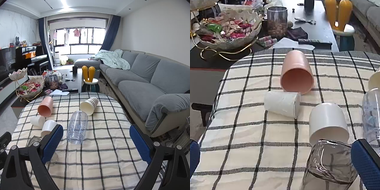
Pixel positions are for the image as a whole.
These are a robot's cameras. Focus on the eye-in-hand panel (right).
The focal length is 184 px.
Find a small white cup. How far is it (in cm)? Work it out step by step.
Location: (282, 104)
Opposite edges: (281, 115), (282, 91)
Apparent size = √((282 - 281)² + (115 - 91)²) = 24 px
Real size ≈ 4.5 cm
Distance from the camera = focal length · real size / apparent size = 184 · 4.5 / 24 = 34.5 cm
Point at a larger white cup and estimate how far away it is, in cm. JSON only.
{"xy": [328, 123], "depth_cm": 27.3}
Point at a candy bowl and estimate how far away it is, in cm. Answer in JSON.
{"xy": [229, 29], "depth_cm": 72.7}
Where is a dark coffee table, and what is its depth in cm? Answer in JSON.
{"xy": [315, 26], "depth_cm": 100.7}
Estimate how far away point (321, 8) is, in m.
1.350
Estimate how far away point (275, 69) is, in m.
0.500
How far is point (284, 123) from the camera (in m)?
0.356
